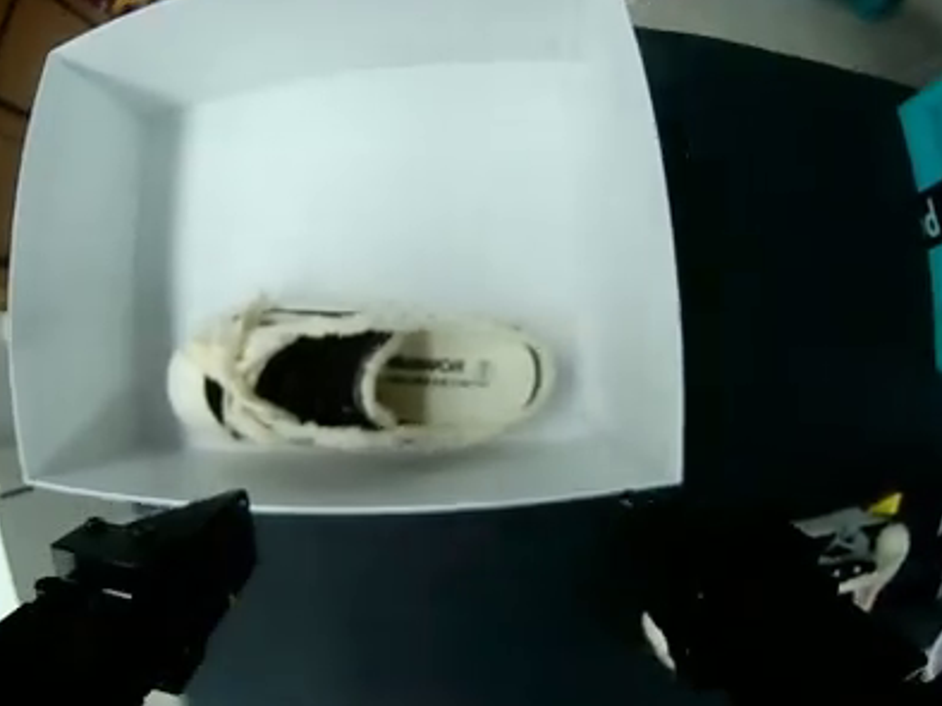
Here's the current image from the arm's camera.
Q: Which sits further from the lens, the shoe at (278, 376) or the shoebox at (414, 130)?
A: shoebox
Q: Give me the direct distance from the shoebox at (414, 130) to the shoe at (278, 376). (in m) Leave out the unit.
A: 0.204
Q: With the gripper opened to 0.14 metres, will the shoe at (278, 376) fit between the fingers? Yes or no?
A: Yes.
